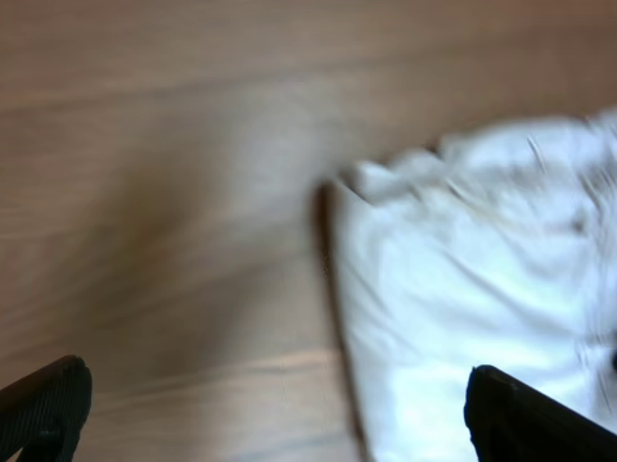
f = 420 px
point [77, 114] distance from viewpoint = 27.7 centimetres
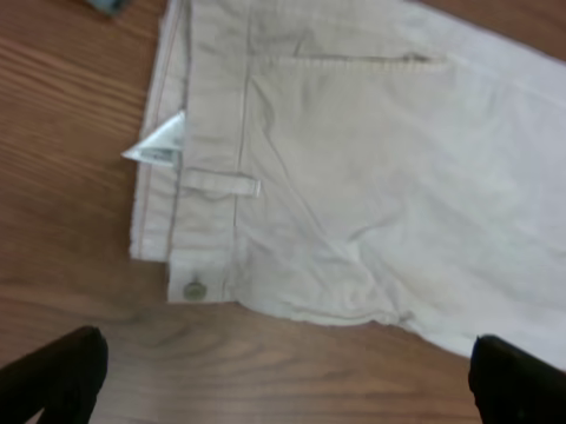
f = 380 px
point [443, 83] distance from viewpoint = 33.7 centimetres
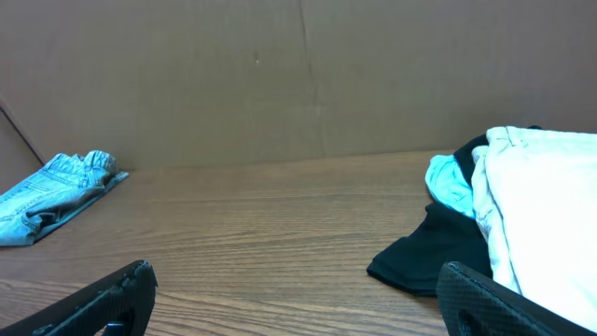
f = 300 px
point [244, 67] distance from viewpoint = 59.1 centimetres
